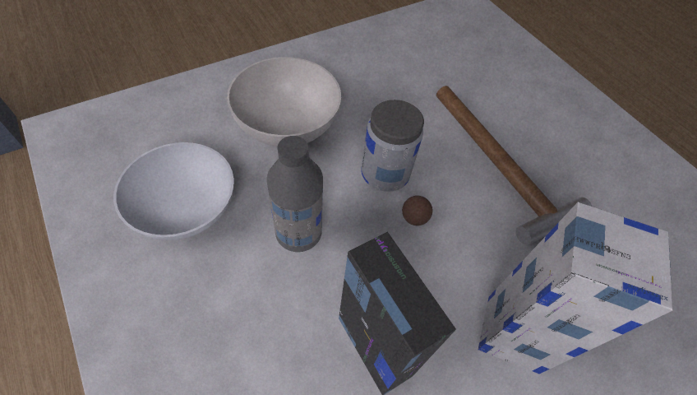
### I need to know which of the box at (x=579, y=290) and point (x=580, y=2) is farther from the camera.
point (x=580, y=2)

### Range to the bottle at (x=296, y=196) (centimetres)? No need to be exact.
44 centimetres

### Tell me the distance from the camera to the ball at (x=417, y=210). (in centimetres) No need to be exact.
54 centimetres

